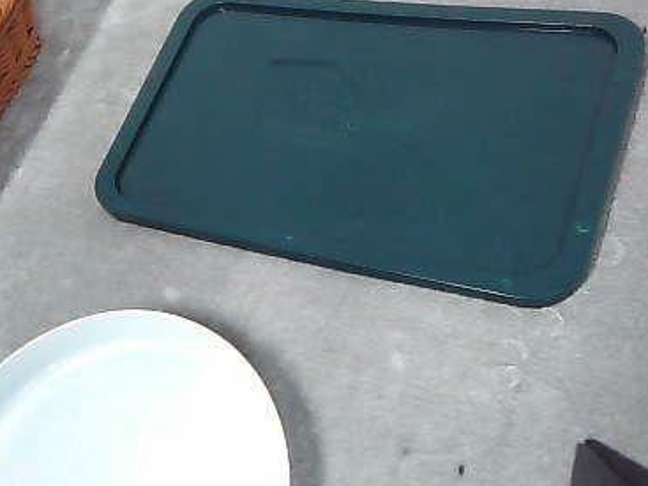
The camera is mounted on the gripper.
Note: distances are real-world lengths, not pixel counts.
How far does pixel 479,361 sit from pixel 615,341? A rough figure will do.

56mm

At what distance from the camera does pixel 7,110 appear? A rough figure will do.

502mm

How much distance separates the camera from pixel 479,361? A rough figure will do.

348mm

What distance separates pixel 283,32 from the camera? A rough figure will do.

468mm

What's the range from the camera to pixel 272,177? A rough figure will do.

419mm

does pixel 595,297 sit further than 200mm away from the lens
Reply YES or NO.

YES

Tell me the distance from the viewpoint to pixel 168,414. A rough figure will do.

365mm

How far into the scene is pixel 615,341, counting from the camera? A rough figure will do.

339mm

